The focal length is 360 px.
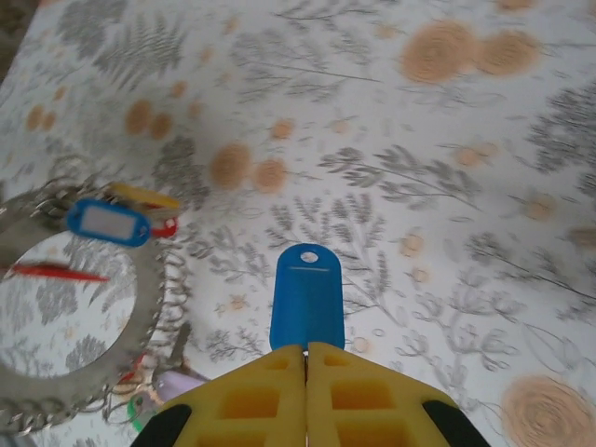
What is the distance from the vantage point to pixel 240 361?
0.255 metres

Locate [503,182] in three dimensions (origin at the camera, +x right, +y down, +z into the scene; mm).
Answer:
(114, -23, 204)

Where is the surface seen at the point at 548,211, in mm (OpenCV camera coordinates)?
(131, -6, 190)

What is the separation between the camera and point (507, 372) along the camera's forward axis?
0.183 meters

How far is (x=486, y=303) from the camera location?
0.194m

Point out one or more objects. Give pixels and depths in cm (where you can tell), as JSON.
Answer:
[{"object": "blue-tagged key", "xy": [307, 289], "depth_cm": 10.5}, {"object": "keyring", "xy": [154, 298]}]

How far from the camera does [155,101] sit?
367 millimetres

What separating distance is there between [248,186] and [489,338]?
0.634 ft

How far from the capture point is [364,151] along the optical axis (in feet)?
0.813

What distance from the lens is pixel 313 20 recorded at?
0.295m

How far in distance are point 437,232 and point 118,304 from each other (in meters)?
0.277

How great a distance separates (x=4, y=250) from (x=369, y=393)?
0.654 feet

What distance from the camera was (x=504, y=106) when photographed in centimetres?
21.2

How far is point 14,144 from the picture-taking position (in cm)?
49.1

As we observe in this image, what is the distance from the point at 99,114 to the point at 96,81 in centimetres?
5.1

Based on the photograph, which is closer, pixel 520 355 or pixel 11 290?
pixel 520 355

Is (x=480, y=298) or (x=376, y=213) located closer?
(x=480, y=298)

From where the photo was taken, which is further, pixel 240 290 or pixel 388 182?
pixel 240 290
